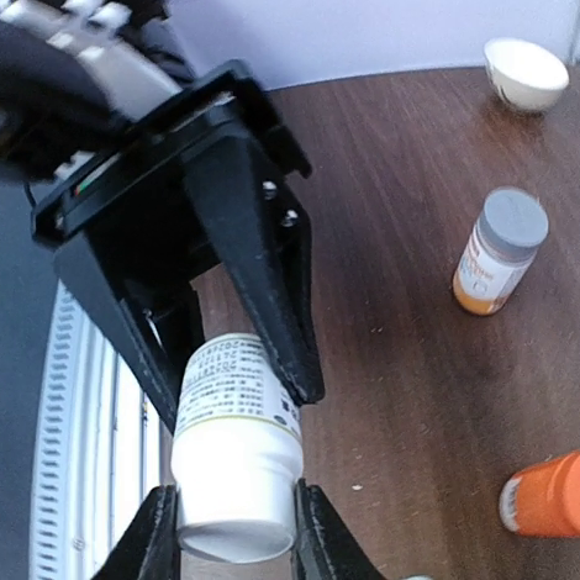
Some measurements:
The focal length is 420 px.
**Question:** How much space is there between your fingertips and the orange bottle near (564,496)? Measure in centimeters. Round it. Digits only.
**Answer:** 20

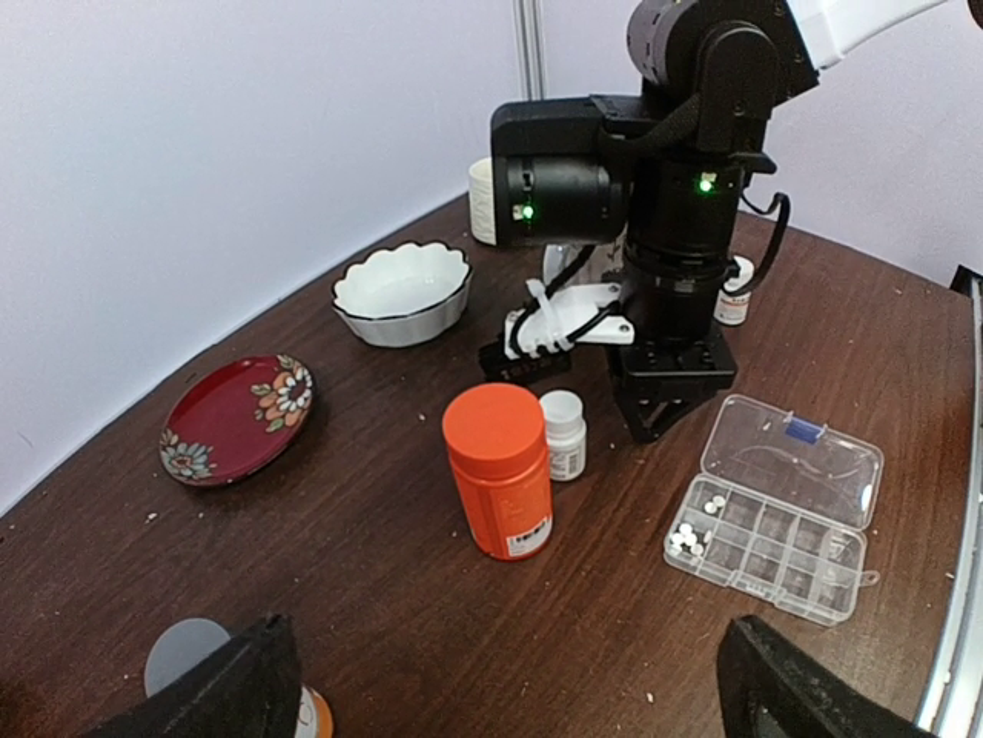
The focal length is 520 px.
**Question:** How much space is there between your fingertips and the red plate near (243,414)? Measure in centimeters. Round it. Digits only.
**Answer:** 41

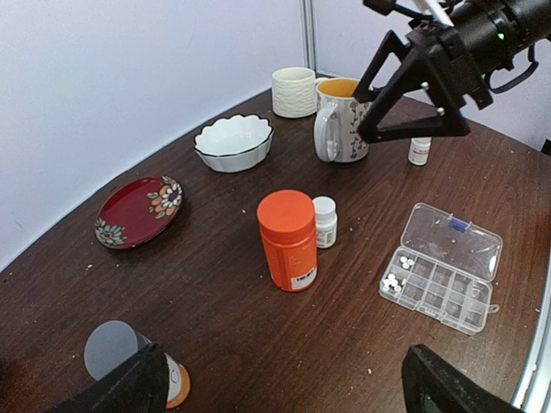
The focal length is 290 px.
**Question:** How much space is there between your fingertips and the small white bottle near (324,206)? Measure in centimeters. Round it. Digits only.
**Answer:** 24

